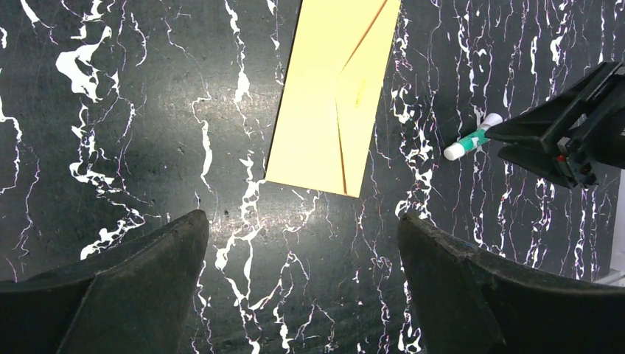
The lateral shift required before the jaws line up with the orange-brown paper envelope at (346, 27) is 4.2 cm right.
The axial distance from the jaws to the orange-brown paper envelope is 24.5 cm.
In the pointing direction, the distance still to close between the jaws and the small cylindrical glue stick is 20.6 cm.
